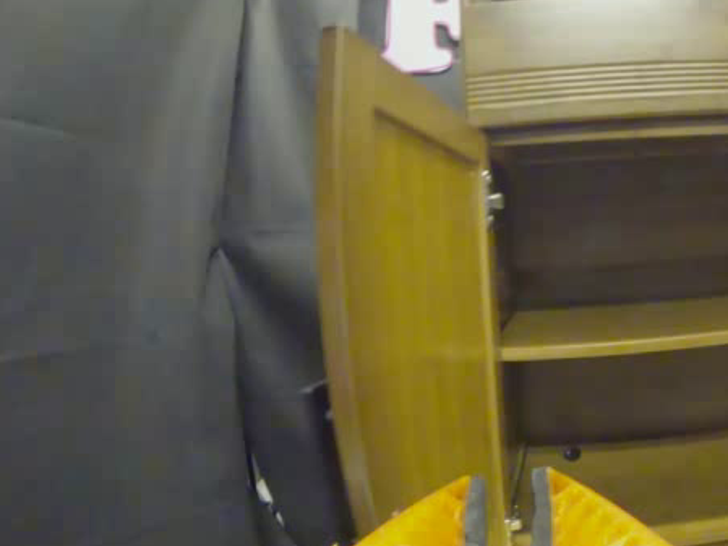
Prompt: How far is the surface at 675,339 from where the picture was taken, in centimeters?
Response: About 42.6 centimeters from the camera.

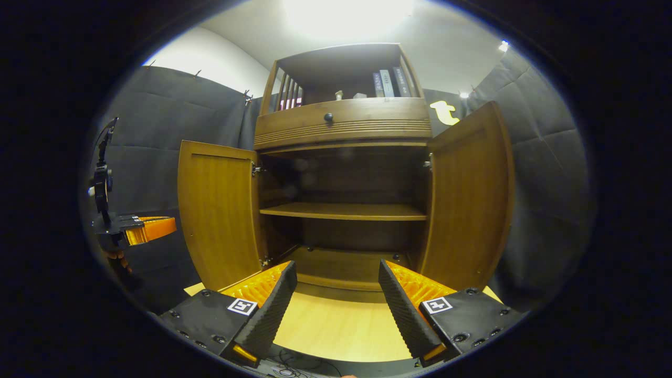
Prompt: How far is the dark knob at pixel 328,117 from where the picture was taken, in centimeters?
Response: About 42.3 centimeters from the camera.

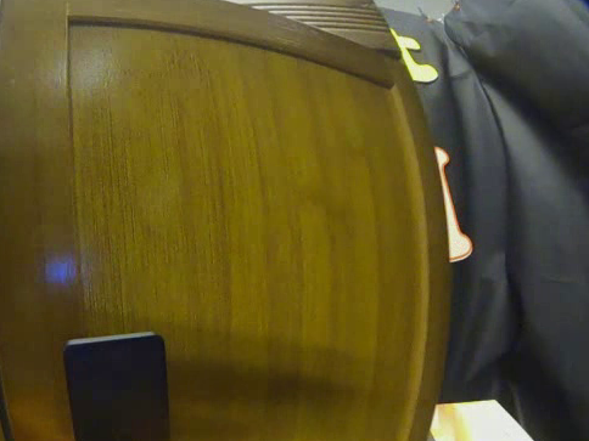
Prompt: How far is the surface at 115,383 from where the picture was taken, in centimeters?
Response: About 9.5 centimeters from the camera.

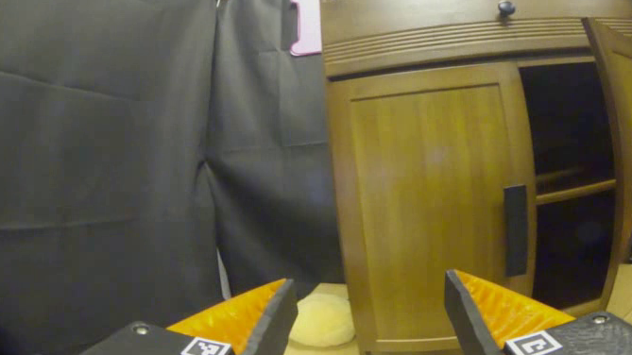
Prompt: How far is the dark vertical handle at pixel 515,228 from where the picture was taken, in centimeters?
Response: About 34.7 centimeters from the camera.

